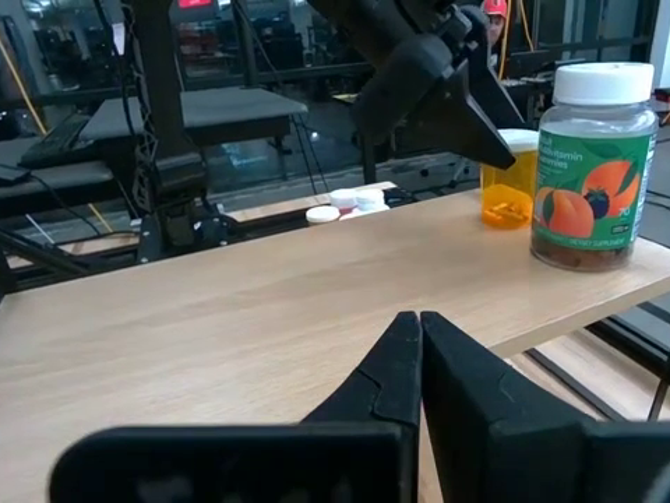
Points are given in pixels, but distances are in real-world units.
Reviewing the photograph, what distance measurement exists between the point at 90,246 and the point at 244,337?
0.625 metres

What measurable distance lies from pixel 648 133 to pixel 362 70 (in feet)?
11.422

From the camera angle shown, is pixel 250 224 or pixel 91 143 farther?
pixel 91 143

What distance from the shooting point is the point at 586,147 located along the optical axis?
0.239 m

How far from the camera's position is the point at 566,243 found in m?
0.265

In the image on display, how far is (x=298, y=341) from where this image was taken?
245 millimetres

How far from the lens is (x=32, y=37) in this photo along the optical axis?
3112 millimetres

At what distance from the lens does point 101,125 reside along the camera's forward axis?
106.3cm

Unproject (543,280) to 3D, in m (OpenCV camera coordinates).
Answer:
(0.128, 0.018, 0.266)

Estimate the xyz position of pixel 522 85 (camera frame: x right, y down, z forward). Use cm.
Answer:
(108.8, -95.9, 252.7)

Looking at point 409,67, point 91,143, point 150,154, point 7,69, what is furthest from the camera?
point 7,69

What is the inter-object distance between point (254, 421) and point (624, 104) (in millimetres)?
245

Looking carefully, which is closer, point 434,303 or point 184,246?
point 434,303

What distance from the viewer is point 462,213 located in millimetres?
375

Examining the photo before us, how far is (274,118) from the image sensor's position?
106.2cm

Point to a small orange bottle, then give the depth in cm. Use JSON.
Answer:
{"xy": [507, 194], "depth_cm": 32.0}

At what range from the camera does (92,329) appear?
0.275 meters

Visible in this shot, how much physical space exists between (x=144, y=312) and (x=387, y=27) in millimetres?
250
